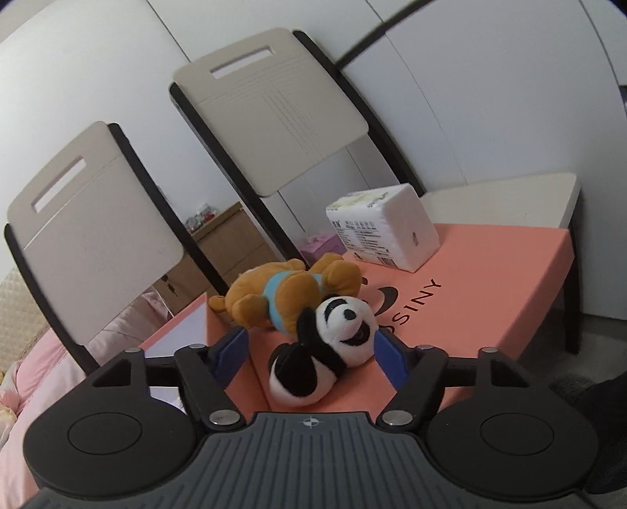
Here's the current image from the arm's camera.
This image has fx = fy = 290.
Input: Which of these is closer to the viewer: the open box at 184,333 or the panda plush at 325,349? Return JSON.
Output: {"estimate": "panda plush"}
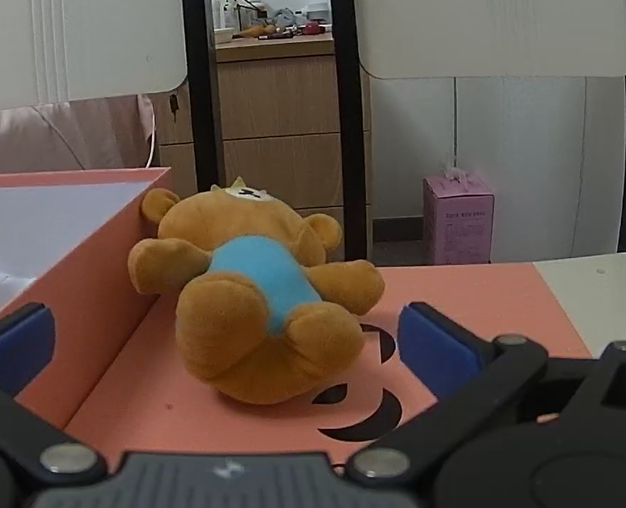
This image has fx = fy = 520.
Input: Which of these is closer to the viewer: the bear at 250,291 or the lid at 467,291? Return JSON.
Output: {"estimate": "bear"}
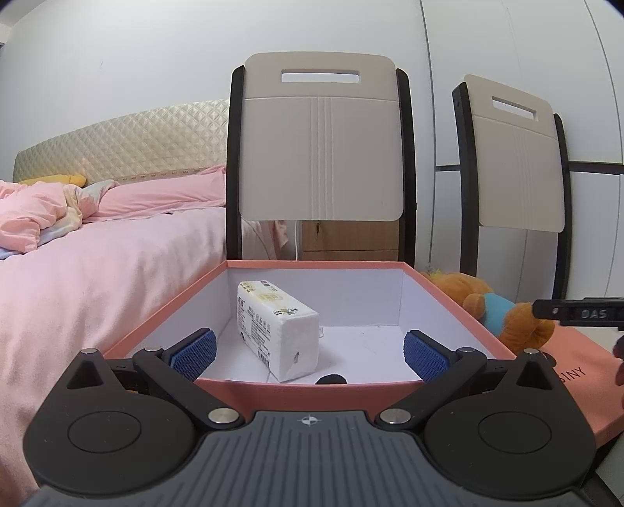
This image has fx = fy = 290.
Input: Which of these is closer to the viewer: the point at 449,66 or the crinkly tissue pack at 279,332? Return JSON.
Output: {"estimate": "crinkly tissue pack at 279,332"}
